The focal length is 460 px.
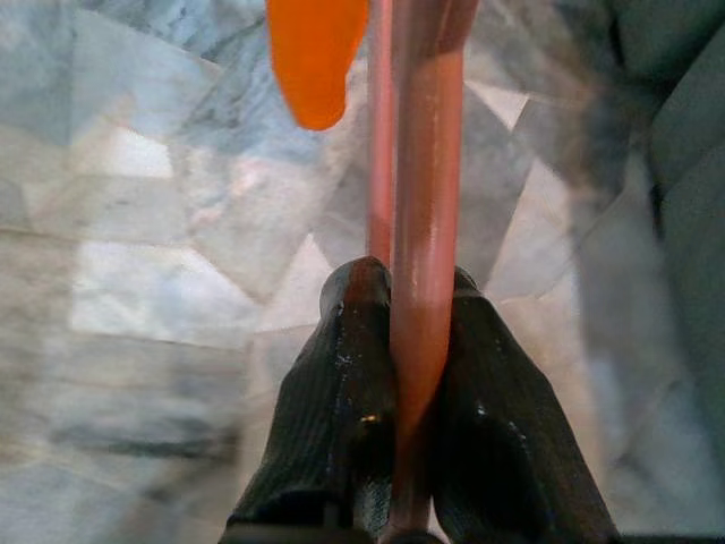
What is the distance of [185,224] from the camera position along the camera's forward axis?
75.7 cm

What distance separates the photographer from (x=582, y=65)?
0.967m

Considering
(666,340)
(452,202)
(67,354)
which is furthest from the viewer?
(666,340)

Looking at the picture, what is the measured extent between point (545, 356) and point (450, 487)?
78.2cm

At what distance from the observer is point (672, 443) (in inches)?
31.12

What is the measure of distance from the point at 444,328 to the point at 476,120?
900mm

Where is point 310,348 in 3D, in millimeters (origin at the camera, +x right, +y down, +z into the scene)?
(-7, 11, 66)

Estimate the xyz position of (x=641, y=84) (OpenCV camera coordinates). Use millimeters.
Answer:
(557, -367, 914)

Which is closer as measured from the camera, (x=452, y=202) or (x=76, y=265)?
(x=452, y=202)

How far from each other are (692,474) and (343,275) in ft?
3.168

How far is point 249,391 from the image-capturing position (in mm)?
677

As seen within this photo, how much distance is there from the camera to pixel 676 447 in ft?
2.593

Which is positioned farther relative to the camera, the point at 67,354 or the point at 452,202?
the point at 67,354

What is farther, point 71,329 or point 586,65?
point 586,65

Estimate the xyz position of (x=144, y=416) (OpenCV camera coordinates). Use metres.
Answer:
(-0.308, 0.210, 0.650)

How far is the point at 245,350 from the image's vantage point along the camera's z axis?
2.283ft

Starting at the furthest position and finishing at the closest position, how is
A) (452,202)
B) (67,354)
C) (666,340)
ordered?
(666,340), (67,354), (452,202)

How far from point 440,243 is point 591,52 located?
44.82 inches

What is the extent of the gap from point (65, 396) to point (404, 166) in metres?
0.753

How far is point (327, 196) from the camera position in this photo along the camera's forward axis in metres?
0.800

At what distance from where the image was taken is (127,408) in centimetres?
65.1

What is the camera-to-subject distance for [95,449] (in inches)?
24.79

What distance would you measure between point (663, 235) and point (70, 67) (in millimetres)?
1136
